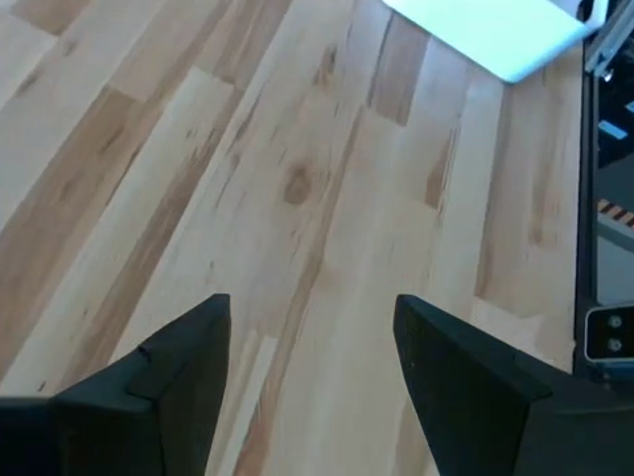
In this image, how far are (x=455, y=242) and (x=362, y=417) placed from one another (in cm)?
15.6

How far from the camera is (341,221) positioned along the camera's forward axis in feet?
1.043

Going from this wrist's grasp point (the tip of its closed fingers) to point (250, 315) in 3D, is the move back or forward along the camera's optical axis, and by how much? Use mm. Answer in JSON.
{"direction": "forward", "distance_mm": 159}

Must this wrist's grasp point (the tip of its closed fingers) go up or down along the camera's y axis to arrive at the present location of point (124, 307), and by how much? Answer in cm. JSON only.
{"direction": "down", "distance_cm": 2.1}

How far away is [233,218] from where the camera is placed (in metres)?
0.287

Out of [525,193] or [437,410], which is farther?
[525,193]

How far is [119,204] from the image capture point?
10.33 inches

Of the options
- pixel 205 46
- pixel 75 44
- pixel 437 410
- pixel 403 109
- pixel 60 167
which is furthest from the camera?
pixel 403 109

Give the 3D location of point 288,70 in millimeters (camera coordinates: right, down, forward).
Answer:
(-24, -137, 351)

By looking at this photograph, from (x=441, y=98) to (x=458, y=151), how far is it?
56 millimetres

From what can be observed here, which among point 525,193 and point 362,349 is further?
point 525,193

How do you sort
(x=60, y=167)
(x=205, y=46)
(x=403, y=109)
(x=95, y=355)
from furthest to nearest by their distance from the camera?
1. (x=403, y=109)
2. (x=205, y=46)
3. (x=60, y=167)
4. (x=95, y=355)

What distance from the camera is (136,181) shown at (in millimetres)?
271

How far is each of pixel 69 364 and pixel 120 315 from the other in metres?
0.037

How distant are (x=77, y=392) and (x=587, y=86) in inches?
22.82

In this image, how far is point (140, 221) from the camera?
264mm

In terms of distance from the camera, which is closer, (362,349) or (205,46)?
(362,349)

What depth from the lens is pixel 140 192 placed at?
270 millimetres

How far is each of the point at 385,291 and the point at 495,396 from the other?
24.0cm

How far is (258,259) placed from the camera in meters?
0.284

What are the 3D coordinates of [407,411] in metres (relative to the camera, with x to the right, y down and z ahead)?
(0.059, 0.114, 0.284)

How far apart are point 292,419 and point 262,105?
226 mm

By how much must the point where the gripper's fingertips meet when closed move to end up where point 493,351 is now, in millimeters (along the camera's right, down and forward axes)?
(30, 0, -31)

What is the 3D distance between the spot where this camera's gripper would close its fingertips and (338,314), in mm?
184

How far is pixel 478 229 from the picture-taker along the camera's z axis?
0.363 metres

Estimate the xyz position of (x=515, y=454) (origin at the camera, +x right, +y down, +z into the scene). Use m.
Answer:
(0.030, 0.033, 0.067)

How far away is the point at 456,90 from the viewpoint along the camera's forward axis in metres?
0.415
